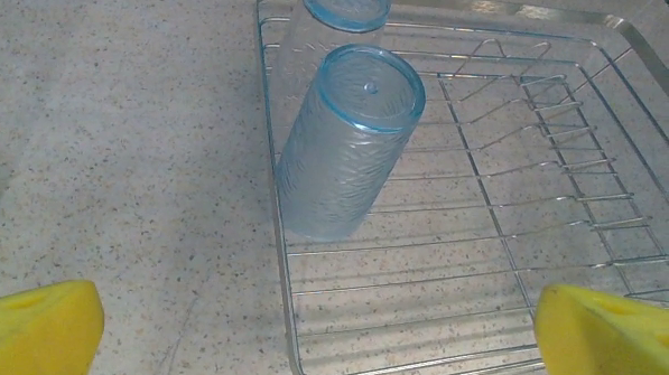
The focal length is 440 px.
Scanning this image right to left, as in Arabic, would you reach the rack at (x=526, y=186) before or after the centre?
before
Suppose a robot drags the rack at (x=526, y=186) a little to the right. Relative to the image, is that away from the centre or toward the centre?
away from the centre
